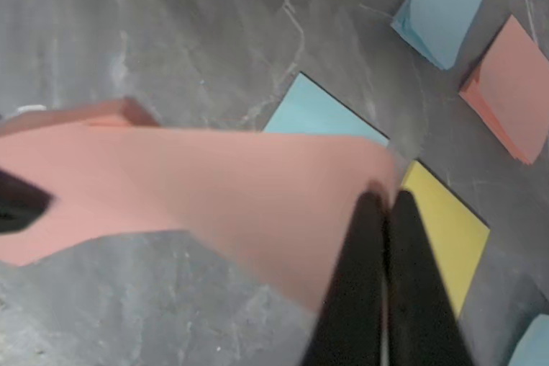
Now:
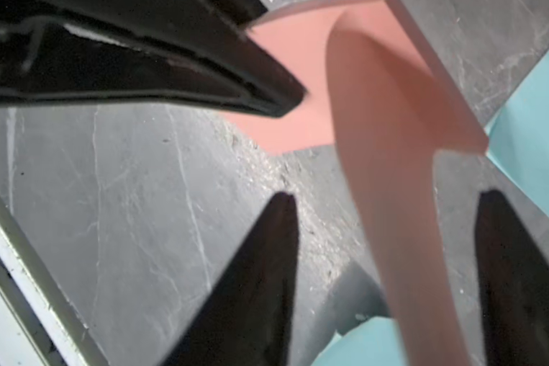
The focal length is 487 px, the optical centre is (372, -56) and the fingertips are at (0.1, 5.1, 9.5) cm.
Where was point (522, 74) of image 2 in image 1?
[264, 120]
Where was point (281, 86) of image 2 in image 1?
[17, 200]
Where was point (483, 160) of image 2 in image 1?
[234, 209]
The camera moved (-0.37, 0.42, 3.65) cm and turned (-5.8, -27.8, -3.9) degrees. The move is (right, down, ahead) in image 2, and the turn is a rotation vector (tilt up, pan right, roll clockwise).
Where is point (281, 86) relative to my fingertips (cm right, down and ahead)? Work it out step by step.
Match in image 1: (17, 200)
Lens distortion: small, but non-square pixels can throw off triangulation
Depth by eye ≈ 11.7 cm
Right of the camera ≈ -2.2 cm
Down from the camera ≈ 3.2 cm
Offset = (right, down, depth) - fingertips = (-2.2, 3.2, 11.7) - (0.1, 5.1, 9.5) = (-2.3, -1.9, 2.2) cm
Between the fingers? no
